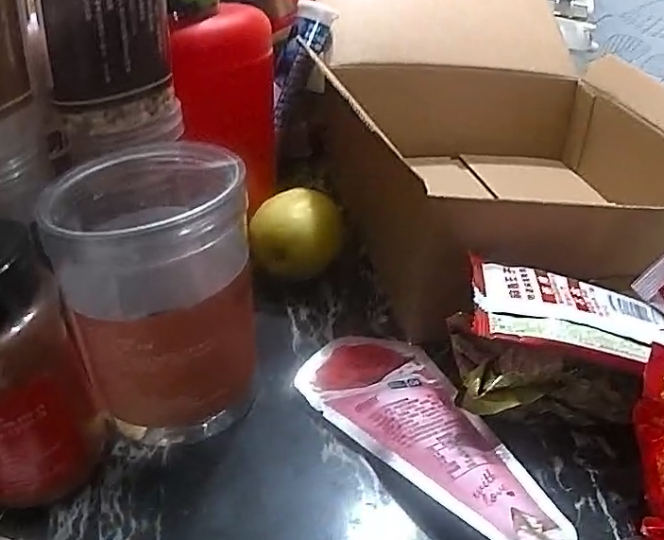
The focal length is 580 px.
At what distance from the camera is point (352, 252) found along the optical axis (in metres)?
0.38

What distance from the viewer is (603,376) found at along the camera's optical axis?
23.7cm

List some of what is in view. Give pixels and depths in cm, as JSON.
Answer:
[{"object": "cardboard box", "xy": [523, 173], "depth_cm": 48.6}]

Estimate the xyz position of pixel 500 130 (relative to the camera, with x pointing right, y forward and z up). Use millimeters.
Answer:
(148, 500, 131)

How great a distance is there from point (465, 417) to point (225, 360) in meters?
0.11

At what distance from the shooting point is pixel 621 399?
240mm

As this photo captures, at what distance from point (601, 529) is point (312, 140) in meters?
0.38

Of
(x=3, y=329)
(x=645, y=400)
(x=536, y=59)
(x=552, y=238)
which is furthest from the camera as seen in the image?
(x=536, y=59)

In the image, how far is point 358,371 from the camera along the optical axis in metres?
0.28

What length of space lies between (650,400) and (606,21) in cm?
90.9

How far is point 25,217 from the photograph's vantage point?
22.6cm

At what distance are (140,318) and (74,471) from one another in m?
0.07

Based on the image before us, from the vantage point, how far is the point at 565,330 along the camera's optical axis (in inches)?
8.84

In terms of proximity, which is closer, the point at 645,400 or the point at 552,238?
the point at 645,400

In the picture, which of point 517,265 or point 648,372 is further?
point 517,265

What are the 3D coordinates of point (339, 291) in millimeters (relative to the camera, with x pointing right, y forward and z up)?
(4, 340, -13)

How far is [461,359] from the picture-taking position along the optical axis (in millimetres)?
240

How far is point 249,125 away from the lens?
324 millimetres
